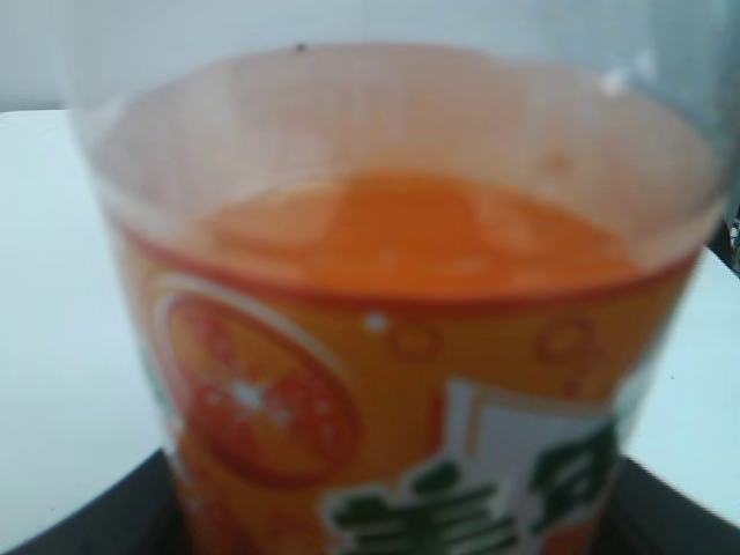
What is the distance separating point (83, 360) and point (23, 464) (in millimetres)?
52

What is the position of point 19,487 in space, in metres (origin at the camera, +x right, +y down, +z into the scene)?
(-0.118, 0.077, 0.193)

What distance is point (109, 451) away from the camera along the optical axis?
205mm

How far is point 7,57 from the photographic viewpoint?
1.651 feet

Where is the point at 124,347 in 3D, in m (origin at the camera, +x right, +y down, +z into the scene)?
(-0.108, 0.039, 0.251)

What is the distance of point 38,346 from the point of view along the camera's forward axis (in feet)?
0.828

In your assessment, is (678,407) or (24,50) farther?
(24,50)

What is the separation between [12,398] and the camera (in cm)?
22.7

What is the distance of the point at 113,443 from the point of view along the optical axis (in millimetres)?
208

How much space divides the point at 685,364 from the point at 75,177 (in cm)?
37.9

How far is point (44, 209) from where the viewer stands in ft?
1.163

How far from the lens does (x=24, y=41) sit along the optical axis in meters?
0.494

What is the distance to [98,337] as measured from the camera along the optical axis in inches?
10.11

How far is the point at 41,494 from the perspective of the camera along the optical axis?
0.191 m

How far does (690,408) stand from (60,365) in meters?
0.253

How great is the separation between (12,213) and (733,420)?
0.391 metres

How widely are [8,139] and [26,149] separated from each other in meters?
0.032

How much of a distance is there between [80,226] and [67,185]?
62 millimetres

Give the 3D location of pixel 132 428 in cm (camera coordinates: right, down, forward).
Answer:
(-8.9, 6.3, 21.4)
